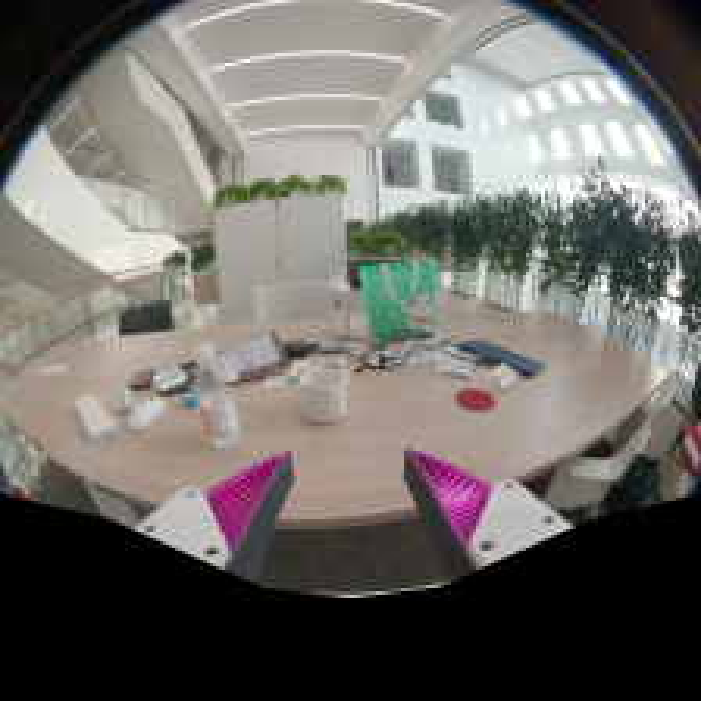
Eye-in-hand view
Operator: Fingers open to 30 cm. Is the green tote bag at (399,298) narrow enough for them?
A) No B) Yes
Robot: B
Operator: To get to the white cup-like vessel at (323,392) in this view, which way must the red disc slide, left or right?
A) right B) left
Robot: B
Operator: Which way across the photo must the red disc be dragged so that it reaches the white computer mouse? Pick right or left.
A) left B) right
Robot: A
Operator: Taking the white computer mouse as the fixed target, in which direction, right or left, must the green tote bag at (399,298) travel within the frame?
A) left B) right
Robot: A
Operator: Relative to where the white computer mouse is, is the green tote bag at (399,298) closer to the lens or farther from it?
A) farther B) closer
Robot: A
Operator: Seen from the camera, does the red disc have to move closer or farther to get over to the green tote bag at (399,298)?
A) closer B) farther
Robot: B
